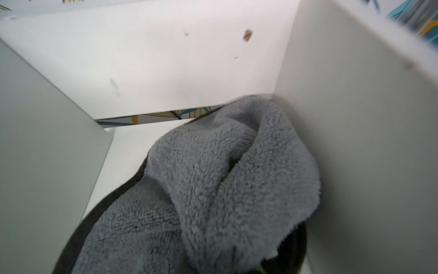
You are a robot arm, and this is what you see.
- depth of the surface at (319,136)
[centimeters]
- 8.3 cm.
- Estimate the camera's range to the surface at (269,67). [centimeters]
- 11.6 cm.
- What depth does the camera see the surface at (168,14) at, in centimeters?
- 8.7 cm.
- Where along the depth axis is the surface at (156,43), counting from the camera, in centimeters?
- 9.9 cm.
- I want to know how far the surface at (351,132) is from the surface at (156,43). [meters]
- 0.115 m.
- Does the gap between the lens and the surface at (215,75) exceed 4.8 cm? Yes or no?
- Yes.
